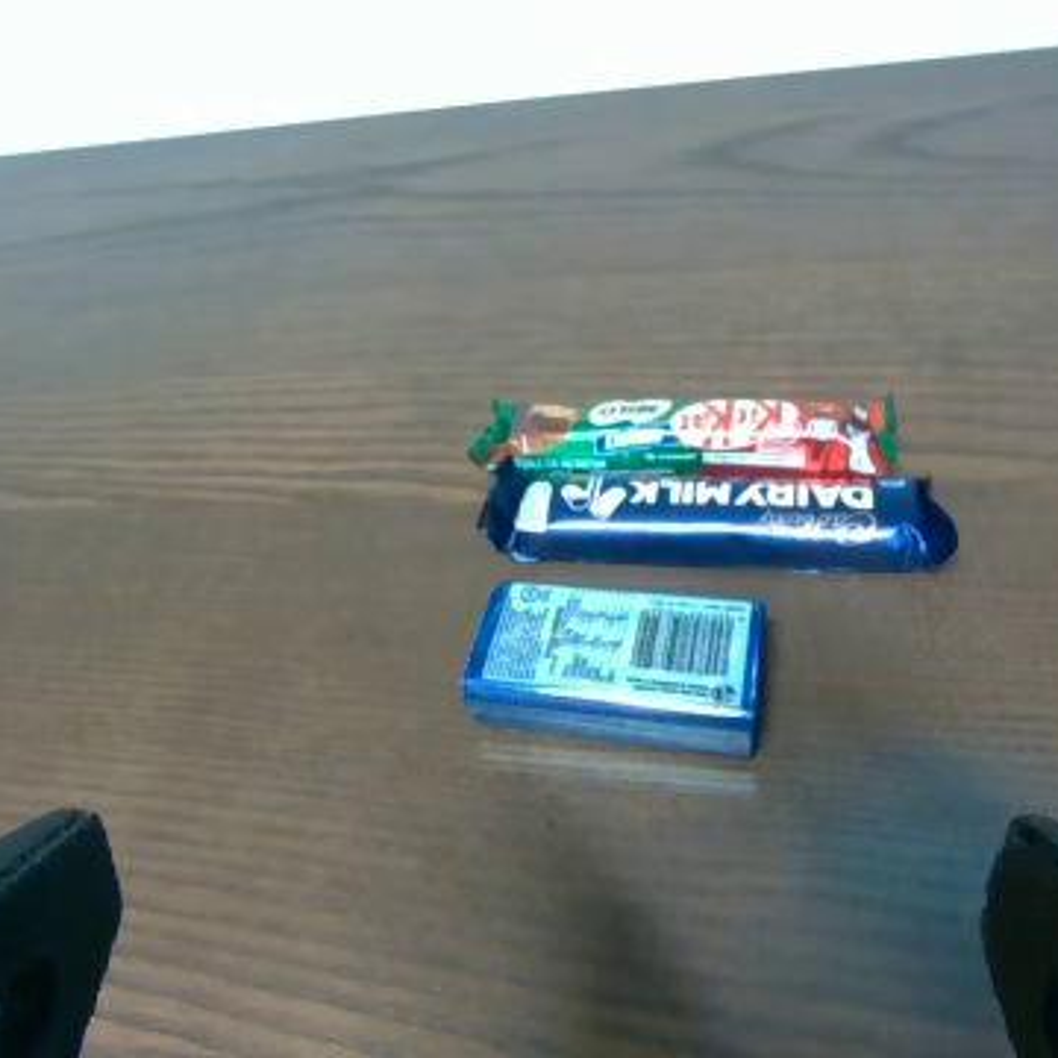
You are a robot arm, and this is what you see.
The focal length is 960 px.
Depth to the KitKat bar seen at (715, 439), please.
31.0 centimetres
Jaw opening for the blue-wrapped chocolate bar seen at (636, 518)?
2.6 centimetres
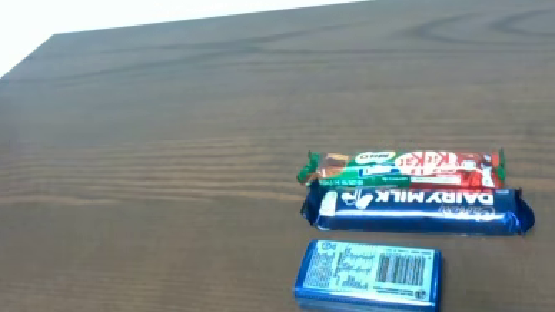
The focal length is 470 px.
Depth to the KitKat bar seen at (425, 169), please.
30.9 centimetres
Jaw opening for the blue wrapper seen at (388, 209)?
2.6 centimetres
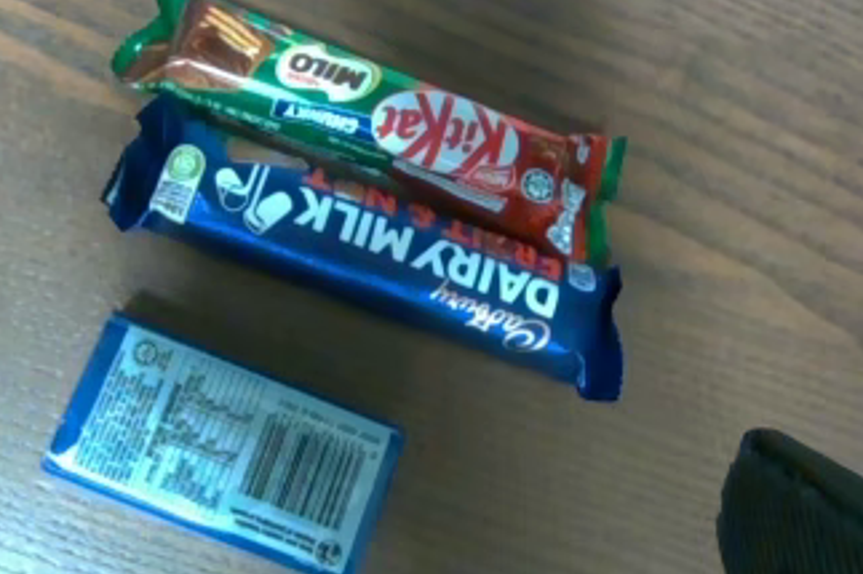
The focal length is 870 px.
Depth to the KitKat bar seen at (516, 177), please.
23.1 centimetres
Jaw opening for the small blue packet seen at (191, 436)?
3.7 centimetres
